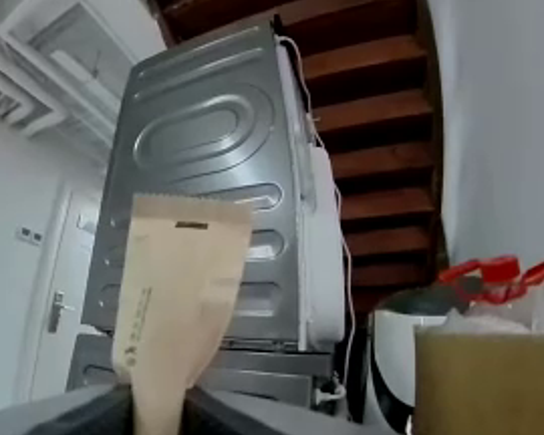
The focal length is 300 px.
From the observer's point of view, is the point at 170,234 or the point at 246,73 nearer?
the point at 170,234

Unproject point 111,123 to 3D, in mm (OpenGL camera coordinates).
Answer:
(-1079, 690, -1900)

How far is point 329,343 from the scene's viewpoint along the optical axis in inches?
21.60

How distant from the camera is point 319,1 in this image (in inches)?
55.45

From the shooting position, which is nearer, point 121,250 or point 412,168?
point 121,250

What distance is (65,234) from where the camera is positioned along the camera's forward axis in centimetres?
202.5

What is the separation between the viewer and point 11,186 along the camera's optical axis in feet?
5.298

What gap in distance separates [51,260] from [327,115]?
6.973 ft

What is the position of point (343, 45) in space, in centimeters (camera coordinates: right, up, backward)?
(41.1, 87.7, -156.4)

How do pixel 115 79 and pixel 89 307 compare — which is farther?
pixel 115 79

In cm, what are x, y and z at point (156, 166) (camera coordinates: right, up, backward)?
(-26.2, 12.5, -67.4)

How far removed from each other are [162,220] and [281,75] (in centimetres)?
67.9

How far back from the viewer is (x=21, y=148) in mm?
1722

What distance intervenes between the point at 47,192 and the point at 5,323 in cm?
107.4

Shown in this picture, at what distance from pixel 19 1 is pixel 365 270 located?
2967 mm

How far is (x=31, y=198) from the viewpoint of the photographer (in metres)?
1.771

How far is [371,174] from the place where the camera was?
1861 mm

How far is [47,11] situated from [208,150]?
1.440 m

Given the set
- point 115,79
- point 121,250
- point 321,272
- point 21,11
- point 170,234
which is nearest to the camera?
point 170,234

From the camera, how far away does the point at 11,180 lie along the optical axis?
1.620m

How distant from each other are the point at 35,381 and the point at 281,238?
7.283ft

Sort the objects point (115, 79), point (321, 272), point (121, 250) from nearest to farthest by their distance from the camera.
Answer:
point (321, 272) → point (121, 250) → point (115, 79)

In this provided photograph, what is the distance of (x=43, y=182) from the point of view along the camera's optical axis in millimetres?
1895
